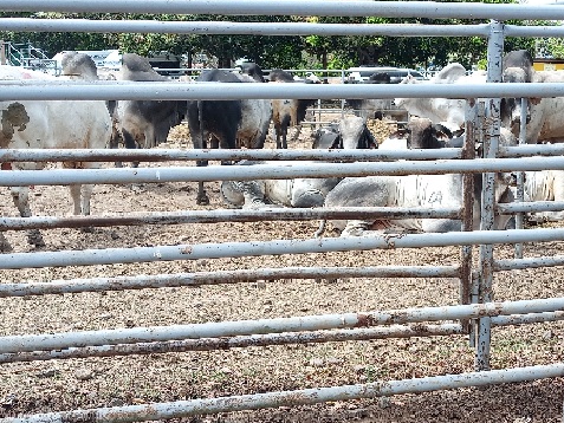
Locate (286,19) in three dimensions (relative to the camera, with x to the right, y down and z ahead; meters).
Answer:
(0.14, -5.57, 22.21)

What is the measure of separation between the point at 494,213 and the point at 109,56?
29.2 m

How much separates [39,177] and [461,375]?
5.80 feet

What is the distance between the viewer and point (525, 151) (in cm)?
383

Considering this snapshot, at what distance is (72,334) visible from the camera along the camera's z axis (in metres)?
2.65

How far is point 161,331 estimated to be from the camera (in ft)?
8.98

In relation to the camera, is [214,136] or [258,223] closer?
[258,223]

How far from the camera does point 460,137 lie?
8.28 m

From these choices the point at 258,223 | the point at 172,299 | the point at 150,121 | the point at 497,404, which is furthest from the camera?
the point at 150,121

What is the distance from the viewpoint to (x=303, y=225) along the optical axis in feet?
28.9

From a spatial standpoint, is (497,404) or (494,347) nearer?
(497,404)

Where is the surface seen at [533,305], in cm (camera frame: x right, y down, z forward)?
(101, 38, 304)

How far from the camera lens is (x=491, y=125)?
3705 mm

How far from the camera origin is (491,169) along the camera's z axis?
295cm

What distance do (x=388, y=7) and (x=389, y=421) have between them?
182 centimetres

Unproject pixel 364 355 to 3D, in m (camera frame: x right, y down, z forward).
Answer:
(0.47, 0.82, 4.34)

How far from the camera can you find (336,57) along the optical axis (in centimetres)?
2836

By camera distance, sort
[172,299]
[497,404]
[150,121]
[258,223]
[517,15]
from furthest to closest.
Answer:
[150,121]
[258,223]
[172,299]
[497,404]
[517,15]

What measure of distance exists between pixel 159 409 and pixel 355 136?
8.32 meters

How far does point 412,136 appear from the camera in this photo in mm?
8418

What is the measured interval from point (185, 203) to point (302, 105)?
7675mm

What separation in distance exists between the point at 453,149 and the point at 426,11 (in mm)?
1267
